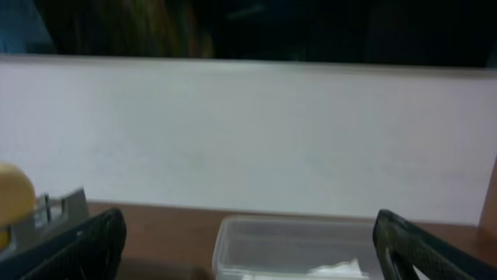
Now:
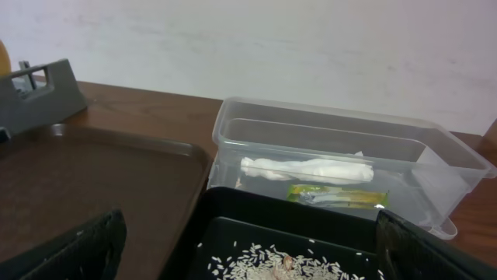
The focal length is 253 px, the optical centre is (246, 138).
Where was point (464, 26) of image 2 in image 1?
[421, 131]
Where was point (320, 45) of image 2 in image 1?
[304, 156]
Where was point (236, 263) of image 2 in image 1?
out of view
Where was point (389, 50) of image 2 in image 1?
[365, 155]
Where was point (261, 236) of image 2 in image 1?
out of view
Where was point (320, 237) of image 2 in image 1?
out of view
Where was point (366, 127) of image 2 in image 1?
[355, 236]
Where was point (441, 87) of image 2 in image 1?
[420, 182]
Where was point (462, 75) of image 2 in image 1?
[435, 170]
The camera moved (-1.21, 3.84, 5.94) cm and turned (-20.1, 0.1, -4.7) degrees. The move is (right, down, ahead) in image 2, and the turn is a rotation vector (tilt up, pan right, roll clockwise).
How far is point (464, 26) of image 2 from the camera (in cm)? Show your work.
Match in image 1: (421, 131)
Lens distortion: small
Without the rotation = (421, 131) rotated by (20.1, -0.1, 4.7) degrees = (435, 54)
Disparity in x = 435 − 464 = -29 px
Pixels from centre = 435 − 246 = 189 px
Depth = (focal length × move right − pixels from centre × move ahead) ÷ disparity = (253 × (-1.21) − 189 × 5.94) ÷ (-29) = (-306.13 − 1122.66) ÷ (-29) = -1428.79 ÷ (-29) = 49.3 cm
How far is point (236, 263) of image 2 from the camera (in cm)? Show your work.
Match in image 1: out of view, so can't triangulate
Depth ≈ 25.7 cm
